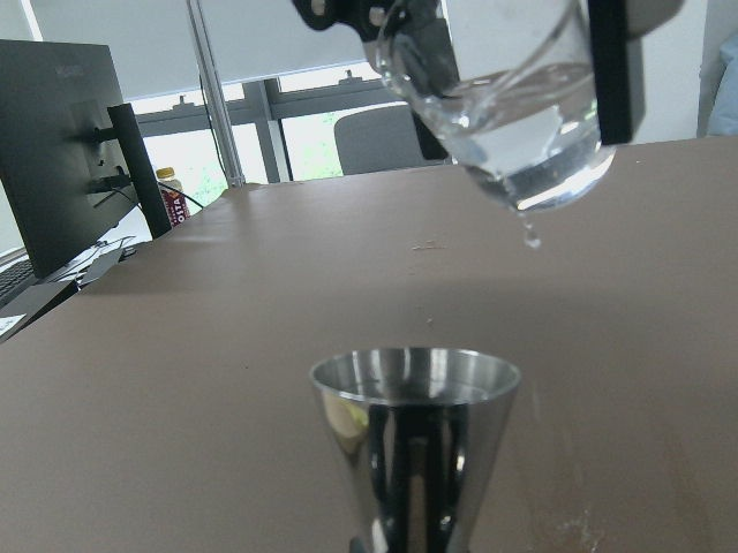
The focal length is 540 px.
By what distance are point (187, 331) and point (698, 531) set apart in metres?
0.498

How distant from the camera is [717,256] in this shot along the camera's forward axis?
0.576 meters

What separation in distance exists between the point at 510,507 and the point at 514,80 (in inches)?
9.99

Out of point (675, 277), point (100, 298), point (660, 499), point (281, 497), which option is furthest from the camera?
point (100, 298)

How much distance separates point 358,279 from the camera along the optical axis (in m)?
0.664

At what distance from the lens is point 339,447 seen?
13.4cm

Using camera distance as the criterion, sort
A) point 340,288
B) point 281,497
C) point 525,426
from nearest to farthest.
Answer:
point 281,497 → point 525,426 → point 340,288

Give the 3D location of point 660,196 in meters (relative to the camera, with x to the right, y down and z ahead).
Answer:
(0.425, -0.122, 0.784)

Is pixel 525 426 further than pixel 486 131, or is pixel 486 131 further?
pixel 525 426

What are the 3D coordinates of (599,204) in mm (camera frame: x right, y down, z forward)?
(335, -110, 785)

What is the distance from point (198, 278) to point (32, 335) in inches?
8.29

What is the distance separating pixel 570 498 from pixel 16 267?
4.131 feet

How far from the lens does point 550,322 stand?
502 mm

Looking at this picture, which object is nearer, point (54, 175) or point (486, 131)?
point (486, 131)

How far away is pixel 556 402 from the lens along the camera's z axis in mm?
396

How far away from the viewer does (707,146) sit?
39.20 inches

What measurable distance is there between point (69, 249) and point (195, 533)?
0.627 m

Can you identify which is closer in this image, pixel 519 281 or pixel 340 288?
pixel 519 281

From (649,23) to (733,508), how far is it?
10.76 inches

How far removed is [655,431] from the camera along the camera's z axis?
0.354 m

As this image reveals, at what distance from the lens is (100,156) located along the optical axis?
97.1 centimetres

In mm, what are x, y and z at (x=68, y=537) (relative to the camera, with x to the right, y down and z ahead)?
(-195, 167, 345)

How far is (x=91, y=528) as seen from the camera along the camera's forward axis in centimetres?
34.9
